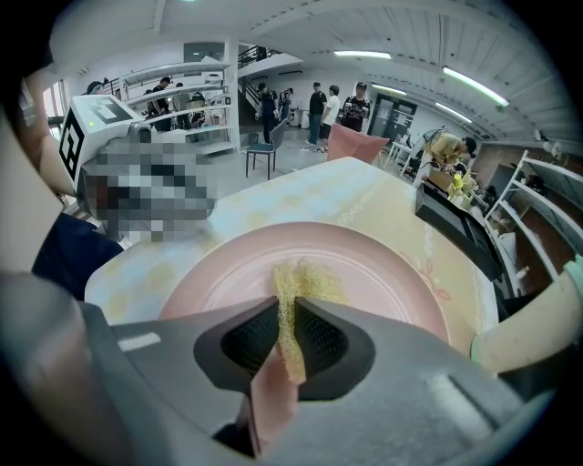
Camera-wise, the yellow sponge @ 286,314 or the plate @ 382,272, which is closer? The yellow sponge
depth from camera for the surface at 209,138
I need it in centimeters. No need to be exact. About 278 centimeters
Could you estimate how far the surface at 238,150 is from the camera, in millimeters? About 2726 millimeters
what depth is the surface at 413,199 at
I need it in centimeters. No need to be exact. About 31 centimeters
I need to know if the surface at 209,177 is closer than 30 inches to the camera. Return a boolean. False
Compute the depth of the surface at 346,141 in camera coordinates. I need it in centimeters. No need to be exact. About 124 centimeters
